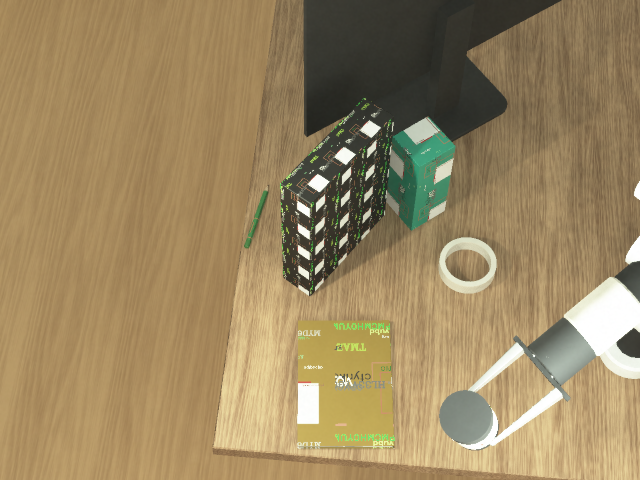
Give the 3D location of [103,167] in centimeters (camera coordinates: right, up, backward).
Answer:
(-54.4, 18.2, -319.7)

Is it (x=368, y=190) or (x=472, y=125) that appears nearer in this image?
(x=368, y=190)

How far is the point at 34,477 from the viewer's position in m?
2.771

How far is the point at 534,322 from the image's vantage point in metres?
2.063

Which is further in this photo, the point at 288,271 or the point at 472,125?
the point at 472,125

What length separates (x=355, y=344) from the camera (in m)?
2.029

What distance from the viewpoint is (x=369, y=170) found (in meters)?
1.976

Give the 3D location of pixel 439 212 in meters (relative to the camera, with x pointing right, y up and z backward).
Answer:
(0.203, 0.047, -2.165)

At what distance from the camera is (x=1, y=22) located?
3441mm

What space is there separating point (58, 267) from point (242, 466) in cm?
67.8

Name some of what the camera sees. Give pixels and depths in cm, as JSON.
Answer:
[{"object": "box", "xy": [335, 196], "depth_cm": 191.5}, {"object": "bottle", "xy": [468, 420], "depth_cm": 146.3}]

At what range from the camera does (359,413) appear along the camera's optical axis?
1.967 meters

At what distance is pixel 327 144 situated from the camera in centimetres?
190.0

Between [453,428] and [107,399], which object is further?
[107,399]

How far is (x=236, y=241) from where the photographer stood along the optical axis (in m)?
3.087

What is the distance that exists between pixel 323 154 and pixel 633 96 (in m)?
0.711

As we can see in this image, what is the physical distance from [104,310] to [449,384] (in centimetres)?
121.2

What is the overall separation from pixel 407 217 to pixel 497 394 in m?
0.339
